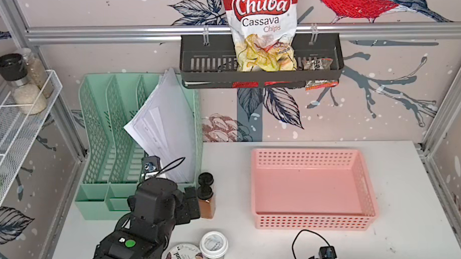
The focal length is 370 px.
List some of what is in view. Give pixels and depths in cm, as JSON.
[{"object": "green plastic file organizer", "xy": [109, 152], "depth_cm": 123.2}, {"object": "red Chuba cassava chips bag", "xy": [262, 44], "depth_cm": 86.9}, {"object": "pink plastic basket", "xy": [296, 188], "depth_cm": 113.5}]
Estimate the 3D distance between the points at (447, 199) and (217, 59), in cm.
83.1
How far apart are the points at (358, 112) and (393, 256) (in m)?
0.481
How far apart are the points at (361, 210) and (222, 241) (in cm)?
43.4
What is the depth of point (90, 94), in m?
1.087
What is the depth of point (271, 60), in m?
0.875
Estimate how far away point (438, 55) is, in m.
1.043
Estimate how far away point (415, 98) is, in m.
1.166
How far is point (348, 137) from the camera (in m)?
1.258
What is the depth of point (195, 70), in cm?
94.6
